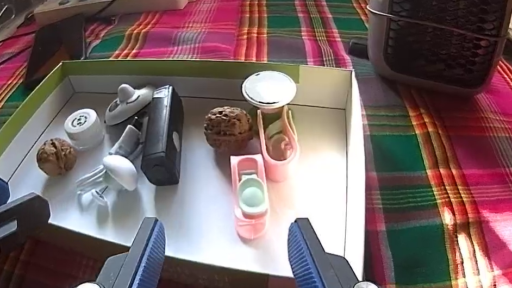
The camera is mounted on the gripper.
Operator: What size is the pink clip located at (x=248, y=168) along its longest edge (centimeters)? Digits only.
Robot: 4.7
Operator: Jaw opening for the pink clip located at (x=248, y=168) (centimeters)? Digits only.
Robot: 1.7
